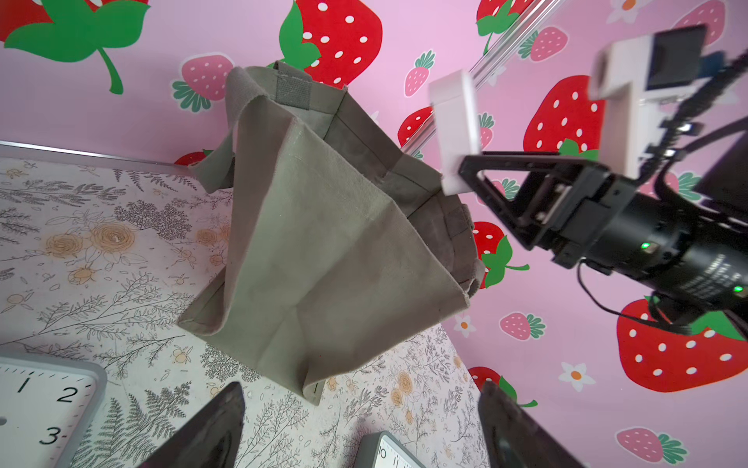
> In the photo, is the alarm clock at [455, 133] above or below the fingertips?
above
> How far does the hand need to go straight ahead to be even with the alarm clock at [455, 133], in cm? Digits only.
16.3
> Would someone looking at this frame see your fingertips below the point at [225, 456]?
no
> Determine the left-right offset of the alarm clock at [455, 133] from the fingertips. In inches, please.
2.8 right
